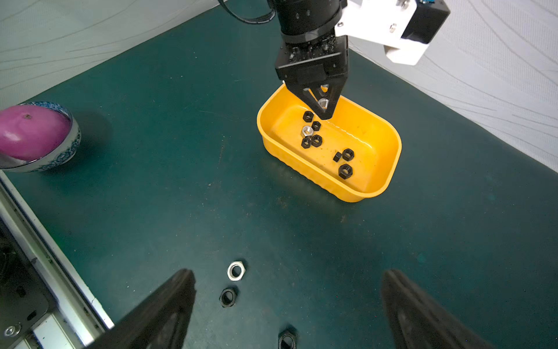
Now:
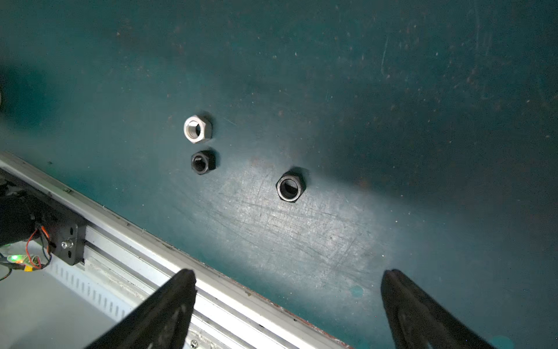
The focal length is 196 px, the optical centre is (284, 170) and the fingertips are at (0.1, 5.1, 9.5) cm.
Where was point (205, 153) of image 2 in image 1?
[233, 290]
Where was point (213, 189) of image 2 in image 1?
[223, 322]
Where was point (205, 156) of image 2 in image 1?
[233, 293]
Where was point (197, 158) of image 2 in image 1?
[226, 293]
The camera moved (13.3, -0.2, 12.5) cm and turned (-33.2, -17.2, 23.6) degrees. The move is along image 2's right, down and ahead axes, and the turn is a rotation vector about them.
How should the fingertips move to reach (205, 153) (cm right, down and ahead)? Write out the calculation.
Same point in image 1: (233, 290)
Lens distortion: small
Without the rotation = (233, 290) rotated by (33.2, 17.2, -23.6) degrees = (319, 163)
Shift in x = 319 - 205 = 114 px
Pixels from centre = 319 - 284 = 35 px
Depth = (focal length * move right - pixels from centre * move ahead) / shift = (196 * 13.3 - 35 * 12.5) / 114 = (2606.8 - 437.5) / 114 = 2169.3 / 114 = 19.0 cm
Right of the camera = (x - centre x) * depth / focal length = (205 - 284) * 19.0 / 196 = -7.7 cm
Down from the camera = (y - centre y) * depth / focal length = (153 - 170) * 19.0 / 196 = -1.6 cm
Offset = (right, down, depth) - fingertips = (-7.7, -1.6, 19.0) - (0.1, 5.1, 9.5) = (-7.8, -6.7, 9.5) cm
If I closed now, would that point be between the fingertips? no
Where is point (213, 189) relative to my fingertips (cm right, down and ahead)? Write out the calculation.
Same point in image 1: (223, 322)
Lens distortion: small
Without the rotation = (223, 322) rotated by (33.2, 17.2, -23.6) degrees = (320, 185)
Shift in x = 320 - 213 = 107 px
Pixels from centre = 320 - 284 = 36 px
Depth = (focal length * move right - pixels from centre * move ahead) / shift = (196 * 13.3 - 36 * 12.5) / 107 = (2606.8 - 450) / 107 = 2156.8 / 107 = 20.2 cm
Right of the camera ≈ -7.4 cm
Down from the camera ≈ 1.8 cm
Offset = (right, down, depth) - fingertips = (-7.4, 1.8, 20.2) - (0.1, 5.1, 9.5) = (-7.5, -3.3, 10.7) cm
If I closed now, would that point be between the fingertips? no
